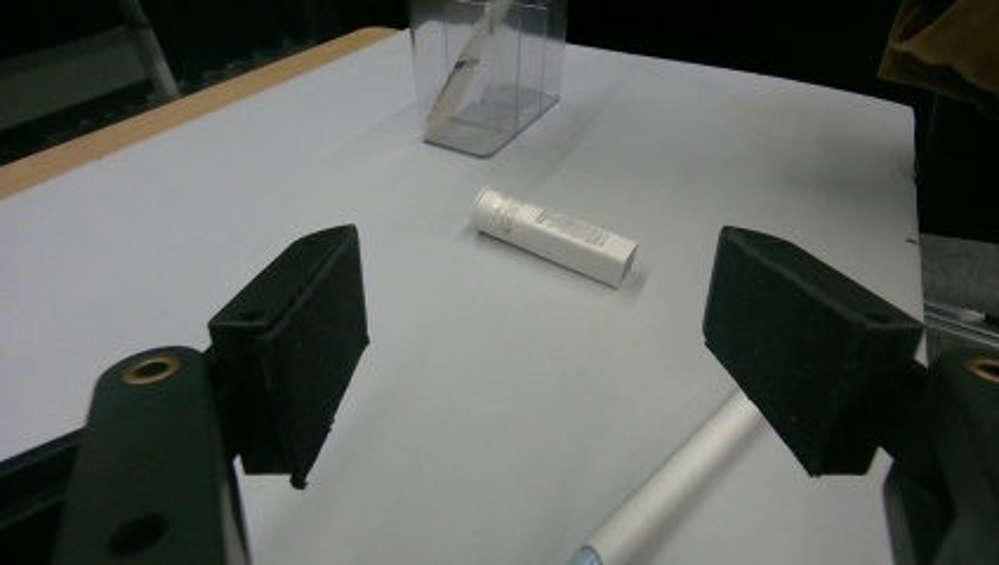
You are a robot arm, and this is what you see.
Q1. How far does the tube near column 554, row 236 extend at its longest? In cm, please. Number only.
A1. 9

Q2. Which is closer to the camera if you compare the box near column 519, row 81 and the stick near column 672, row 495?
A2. stick

